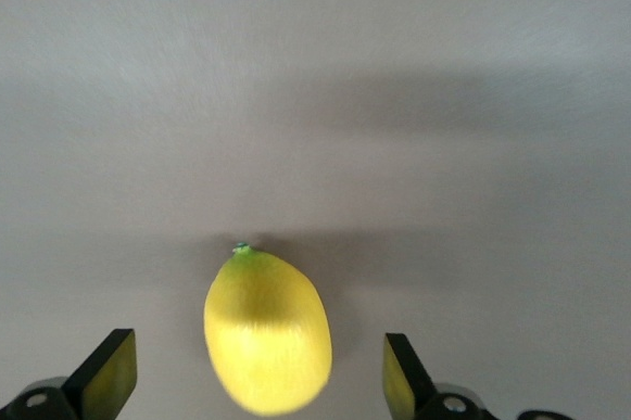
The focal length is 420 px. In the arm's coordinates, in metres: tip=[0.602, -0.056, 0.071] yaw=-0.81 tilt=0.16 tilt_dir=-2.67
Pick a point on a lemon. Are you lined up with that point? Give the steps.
Lemon: at (265, 319)
Where the gripper would land: (264, 331)
Gap right in the image ≈ 0.000 m
Gap up in the image ≈ 0.004 m
Image right, in the arm's axes = (cos(yaw), sin(yaw)) = (cos(-0.81), sin(-0.81)) = (0.689, -0.724)
Image up, in the arm's axes = (-sin(yaw), cos(yaw)) = (0.724, 0.689)
Move = gap right × image right + gap up × image up = 0.000 × (0.689, -0.724) + 0.004 × (0.724, 0.689) = (0.003, 0.003) m
Goal = tip + move = (0.602, -0.056) + (0.003, 0.003) = (0.605, -0.053) m
Distance to move = √(0.003² + 0.003²) = 0.004 m
Lined up (within 0.02 m)? 0.004 < 0.02, so yes
